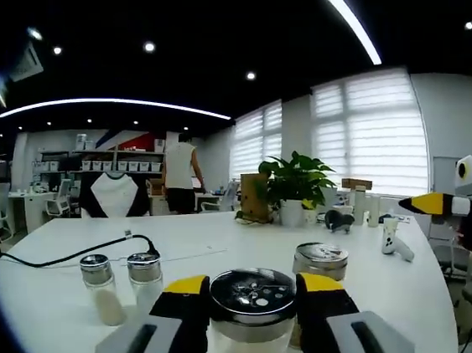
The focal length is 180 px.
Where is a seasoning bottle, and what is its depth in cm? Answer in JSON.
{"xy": [145, 275], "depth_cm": 16.2}
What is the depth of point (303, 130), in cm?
262.1
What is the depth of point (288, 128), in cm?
286.1
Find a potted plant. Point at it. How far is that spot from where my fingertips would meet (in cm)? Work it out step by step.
Where the fingertips would meet: at (251, 266), depth ≈ 12.4 cm
Potted plant: at (296, 180), depth ≈ 78.7 cm
Forward = object depth - fingertip depth = 78.7 - 12.4 = 66.3 cm
Right of the fingertips ≈ 19.3 cm
Down from the fingertips ≈ -13.5 cm
Straight-line distance = sqrt(forward^2 + right^2 + down^2) = sqrt(66.3^2 + 19.3^2 + (-13.5)^2) = 70.4 cm
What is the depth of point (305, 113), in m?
2.57
